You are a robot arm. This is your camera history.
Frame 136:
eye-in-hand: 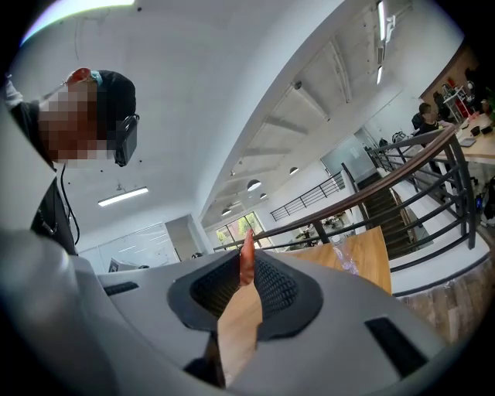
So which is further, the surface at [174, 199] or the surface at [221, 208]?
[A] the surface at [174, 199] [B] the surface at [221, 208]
[B] the surface at [221, 208]
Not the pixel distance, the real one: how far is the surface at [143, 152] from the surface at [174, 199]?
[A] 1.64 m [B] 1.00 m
[A] 1.64 m
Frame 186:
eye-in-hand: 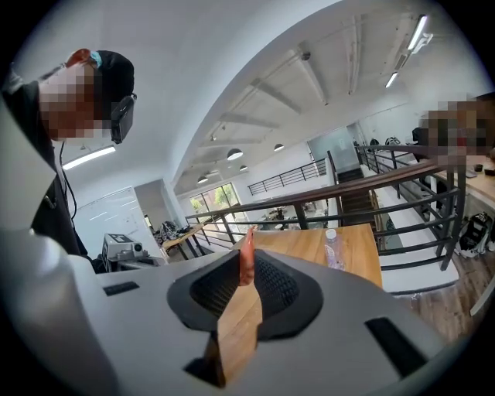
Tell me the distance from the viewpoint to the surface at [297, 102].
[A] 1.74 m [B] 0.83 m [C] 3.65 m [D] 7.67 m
[C] 3.65 m
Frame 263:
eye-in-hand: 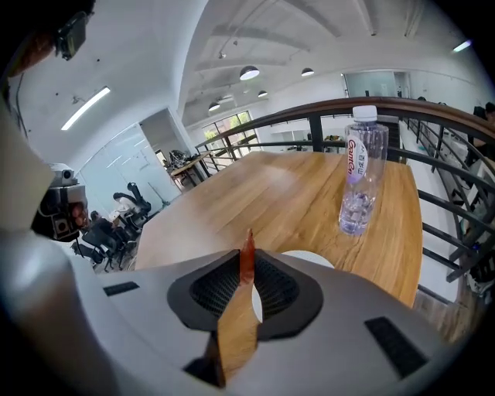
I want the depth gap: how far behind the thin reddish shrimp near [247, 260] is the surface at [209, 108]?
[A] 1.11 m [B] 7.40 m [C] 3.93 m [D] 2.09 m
[C] 3.93 m
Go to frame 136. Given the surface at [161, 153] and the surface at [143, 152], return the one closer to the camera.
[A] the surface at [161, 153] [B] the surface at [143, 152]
[B] the surface at [143, 152]
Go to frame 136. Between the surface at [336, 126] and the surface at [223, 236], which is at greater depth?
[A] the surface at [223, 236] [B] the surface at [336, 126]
[A] the surface at [223, 236]
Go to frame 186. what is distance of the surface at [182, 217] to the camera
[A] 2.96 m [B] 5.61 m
[A] 2.96 m
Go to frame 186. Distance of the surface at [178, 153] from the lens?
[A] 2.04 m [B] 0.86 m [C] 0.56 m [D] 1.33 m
[A] 2.04 m
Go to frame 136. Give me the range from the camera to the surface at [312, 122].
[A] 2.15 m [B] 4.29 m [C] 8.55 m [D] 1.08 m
[B] 4.29 m
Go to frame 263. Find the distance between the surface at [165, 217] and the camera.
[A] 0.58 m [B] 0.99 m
[A] 0.58 m
